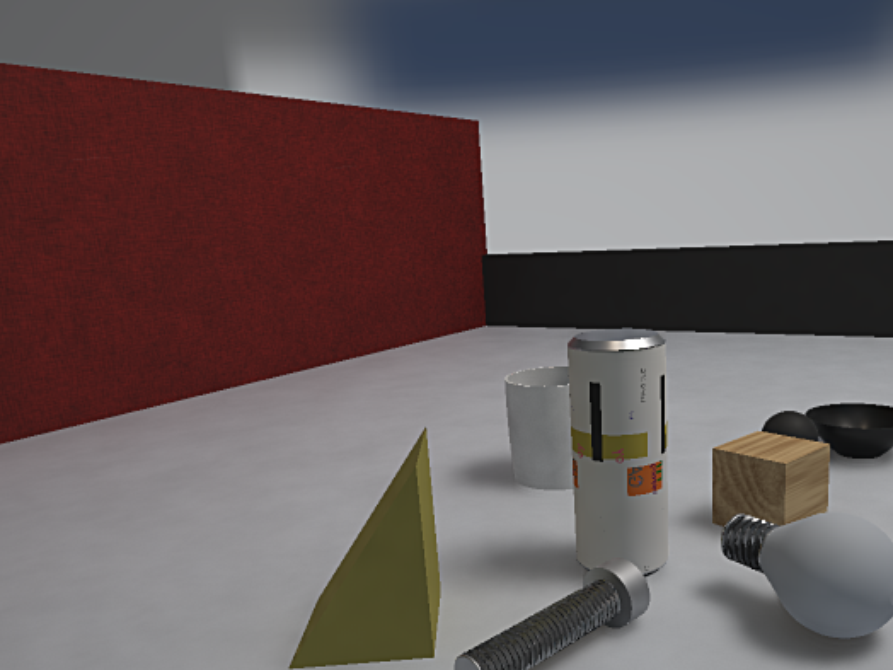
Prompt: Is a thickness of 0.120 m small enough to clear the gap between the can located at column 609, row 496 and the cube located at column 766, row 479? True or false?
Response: False

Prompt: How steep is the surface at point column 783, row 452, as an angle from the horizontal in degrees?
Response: 0

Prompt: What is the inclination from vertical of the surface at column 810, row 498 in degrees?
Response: 0

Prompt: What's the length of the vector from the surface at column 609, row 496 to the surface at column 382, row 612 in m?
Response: 0.135

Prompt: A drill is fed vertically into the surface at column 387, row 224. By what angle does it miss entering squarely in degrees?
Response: 90

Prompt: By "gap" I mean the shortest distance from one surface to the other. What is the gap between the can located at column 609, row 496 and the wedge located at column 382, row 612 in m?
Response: 0.080

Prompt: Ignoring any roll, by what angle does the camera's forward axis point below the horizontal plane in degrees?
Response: 8

